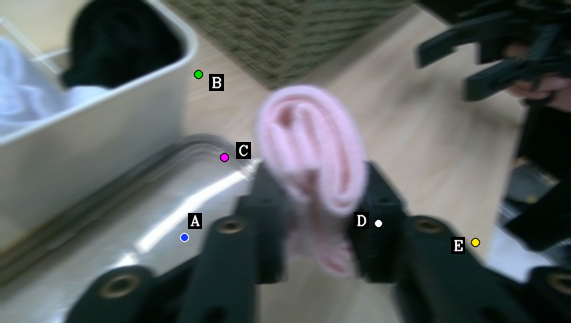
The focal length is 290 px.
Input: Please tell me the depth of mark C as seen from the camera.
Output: Mark C appears at a camera distance of 21.6 cm.
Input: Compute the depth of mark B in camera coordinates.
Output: Mark B appears at a camera distance of 25.6 cm.
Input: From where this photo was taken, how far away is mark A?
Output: The distance between the lens and mark A is 17.7 cm.
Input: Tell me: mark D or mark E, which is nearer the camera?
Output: Of mark D and mark E, nearest the camera position is mark D.
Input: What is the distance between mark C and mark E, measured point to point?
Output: The estimated distance from mark E to mark C is 22.1 cm.
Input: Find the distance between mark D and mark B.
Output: In the real scene, mark D and mark B are separated by 22.7 cm, point to point.
